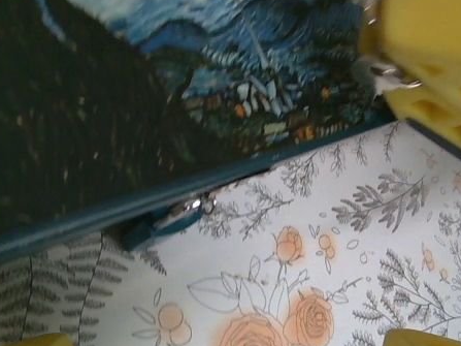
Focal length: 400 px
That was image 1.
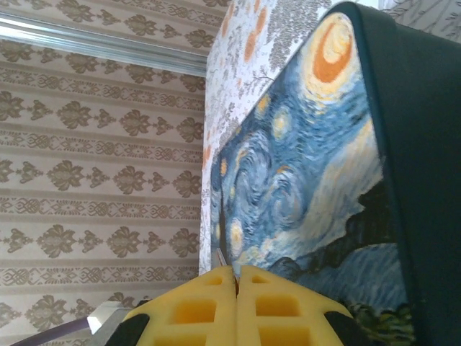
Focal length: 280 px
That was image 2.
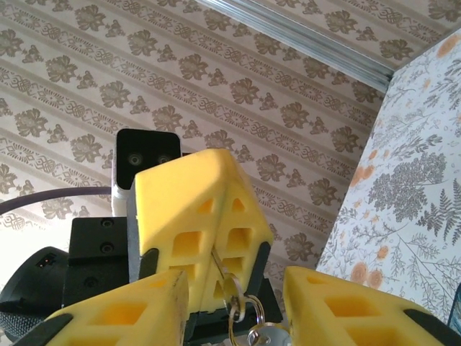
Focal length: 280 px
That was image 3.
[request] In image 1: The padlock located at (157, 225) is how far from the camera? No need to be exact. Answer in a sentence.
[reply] I'd say 13cm.
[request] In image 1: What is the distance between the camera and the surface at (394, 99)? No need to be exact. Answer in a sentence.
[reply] I'd estimate 12cm.
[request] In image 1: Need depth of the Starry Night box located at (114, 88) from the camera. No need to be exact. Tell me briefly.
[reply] Estimated at 8cm.
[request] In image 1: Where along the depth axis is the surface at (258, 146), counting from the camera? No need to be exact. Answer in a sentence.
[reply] The camera is 10cm from the surface at (258, 146).
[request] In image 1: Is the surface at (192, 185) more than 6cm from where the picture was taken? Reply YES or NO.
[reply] YES.
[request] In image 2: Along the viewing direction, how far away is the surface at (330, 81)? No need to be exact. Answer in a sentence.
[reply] I'd say 9cm.
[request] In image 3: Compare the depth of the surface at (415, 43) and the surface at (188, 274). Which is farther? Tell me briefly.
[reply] The surface at (415, 43).
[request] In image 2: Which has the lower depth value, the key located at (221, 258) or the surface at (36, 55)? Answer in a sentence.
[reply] The key located at (221, 258) is the nearer one.
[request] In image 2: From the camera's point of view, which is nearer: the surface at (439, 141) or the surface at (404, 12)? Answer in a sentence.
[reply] The surface at (439, 141) sits closer.
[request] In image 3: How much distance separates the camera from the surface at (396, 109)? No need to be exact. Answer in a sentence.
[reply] I'd say 54cm.
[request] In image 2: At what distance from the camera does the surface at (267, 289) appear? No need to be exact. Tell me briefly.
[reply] Roughly 7cm from the viewpoint.
